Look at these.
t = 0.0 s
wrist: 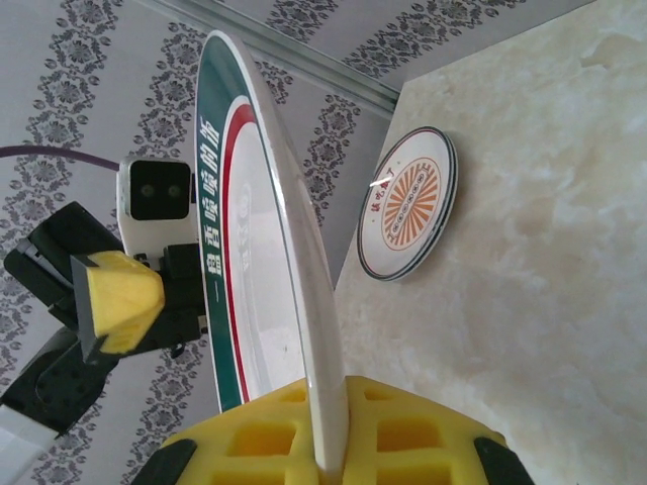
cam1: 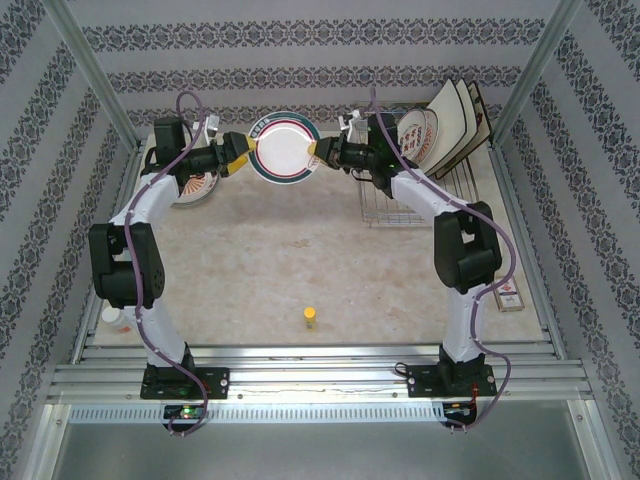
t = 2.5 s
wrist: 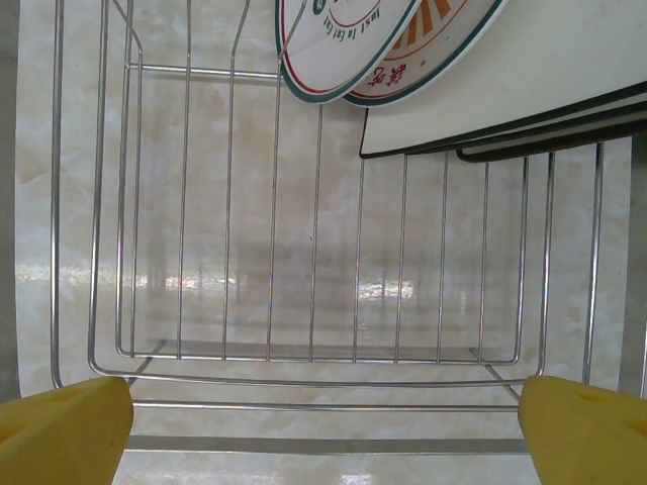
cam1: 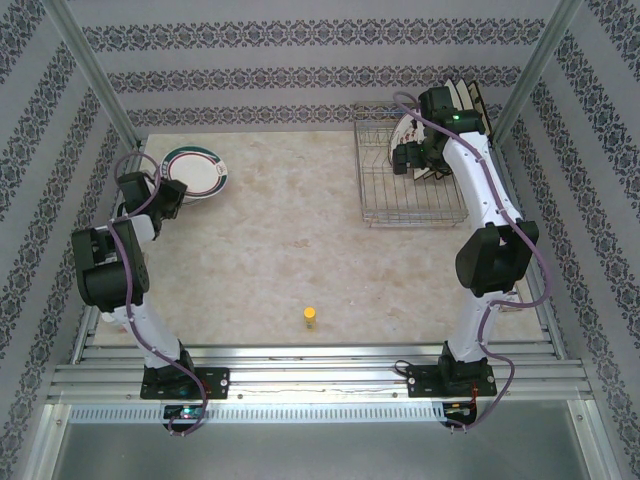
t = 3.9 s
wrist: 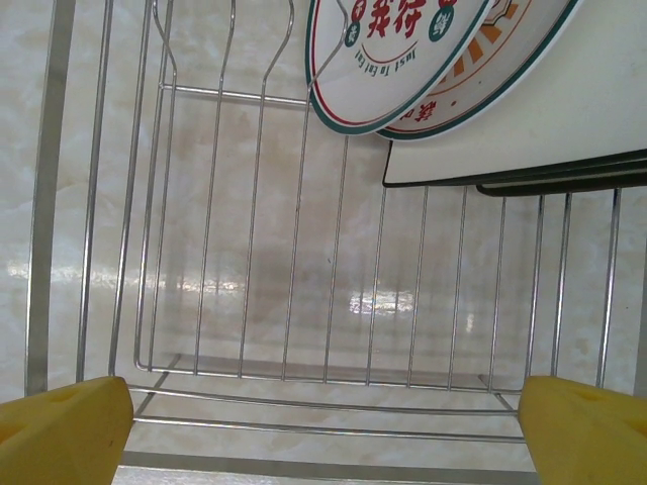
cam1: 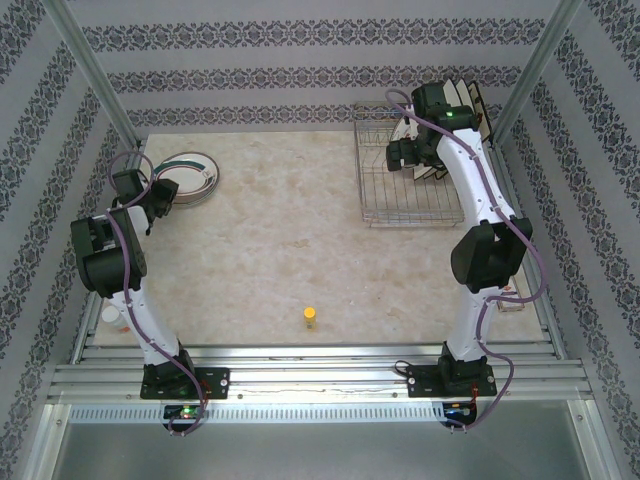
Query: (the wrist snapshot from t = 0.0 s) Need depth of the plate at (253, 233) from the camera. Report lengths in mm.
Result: 169
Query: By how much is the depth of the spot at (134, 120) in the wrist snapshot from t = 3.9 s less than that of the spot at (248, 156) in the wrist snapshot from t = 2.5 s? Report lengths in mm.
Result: 39
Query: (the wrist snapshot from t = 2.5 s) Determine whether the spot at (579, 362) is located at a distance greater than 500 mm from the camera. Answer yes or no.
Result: No
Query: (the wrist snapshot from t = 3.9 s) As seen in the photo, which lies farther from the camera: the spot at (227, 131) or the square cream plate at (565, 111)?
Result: spot at (227, 131)
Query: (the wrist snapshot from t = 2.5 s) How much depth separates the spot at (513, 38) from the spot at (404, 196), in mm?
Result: 119
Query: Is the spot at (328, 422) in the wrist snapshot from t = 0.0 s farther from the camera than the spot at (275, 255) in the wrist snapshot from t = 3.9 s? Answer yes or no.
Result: No
